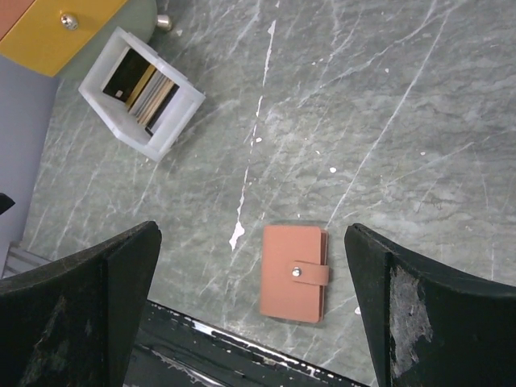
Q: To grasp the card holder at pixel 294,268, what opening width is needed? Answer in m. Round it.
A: About 0.08 metres.
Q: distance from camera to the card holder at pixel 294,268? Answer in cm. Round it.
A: About 36 centimetres.
